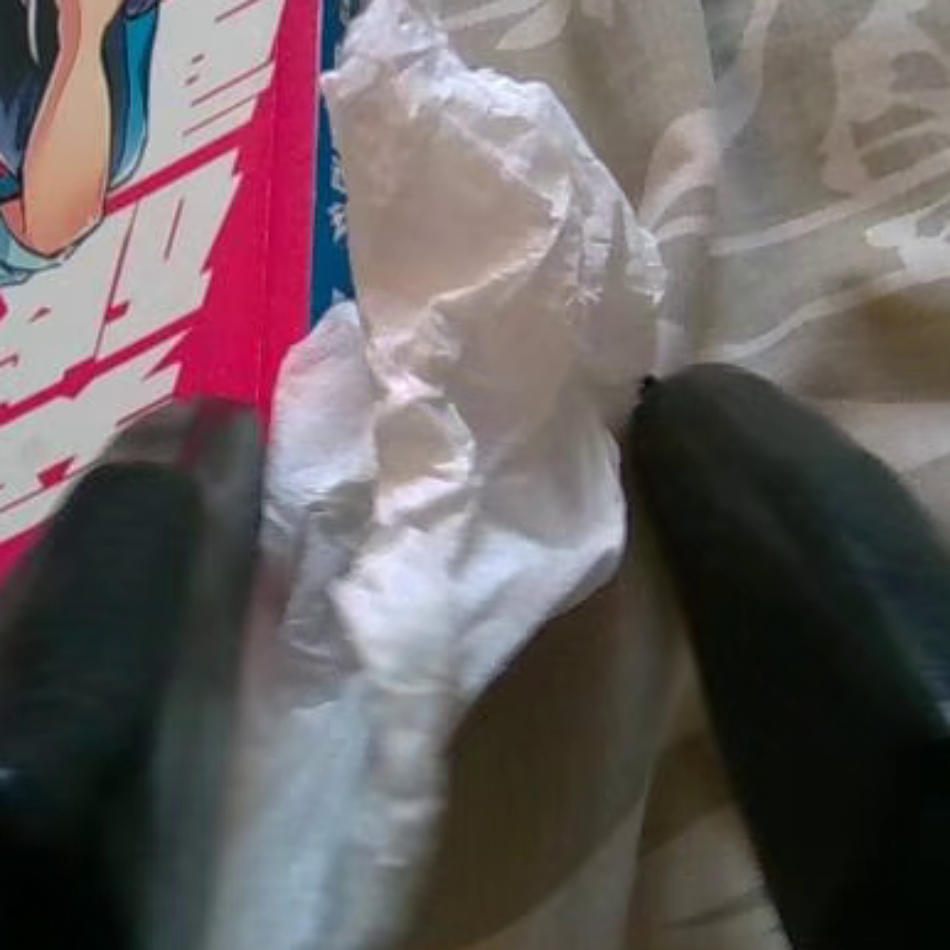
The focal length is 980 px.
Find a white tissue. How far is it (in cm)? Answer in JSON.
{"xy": [444, 490], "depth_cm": 9.1}
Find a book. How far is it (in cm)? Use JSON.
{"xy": [1, 183], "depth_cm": 12.9}
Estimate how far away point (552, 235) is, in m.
0.098
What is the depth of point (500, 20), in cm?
12.8
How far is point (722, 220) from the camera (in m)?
0.119
